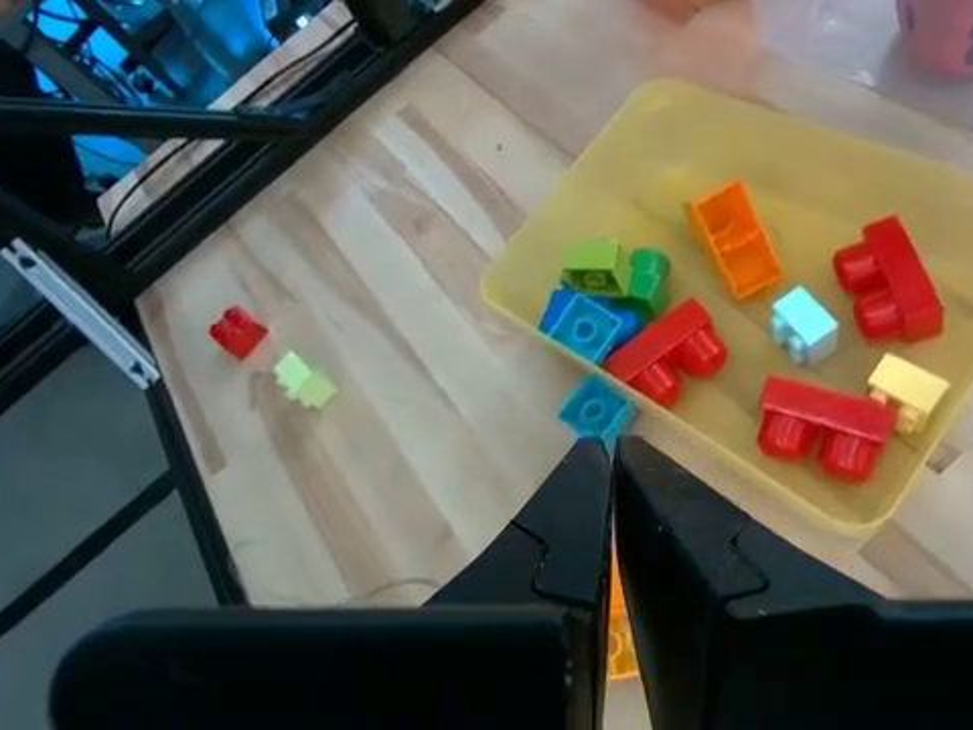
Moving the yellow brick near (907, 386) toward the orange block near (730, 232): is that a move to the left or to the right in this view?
left
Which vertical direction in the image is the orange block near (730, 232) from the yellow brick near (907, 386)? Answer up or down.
up
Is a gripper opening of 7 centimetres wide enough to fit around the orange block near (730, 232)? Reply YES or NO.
YES
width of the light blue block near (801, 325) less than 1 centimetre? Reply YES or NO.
NO
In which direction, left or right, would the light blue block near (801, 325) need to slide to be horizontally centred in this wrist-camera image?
left
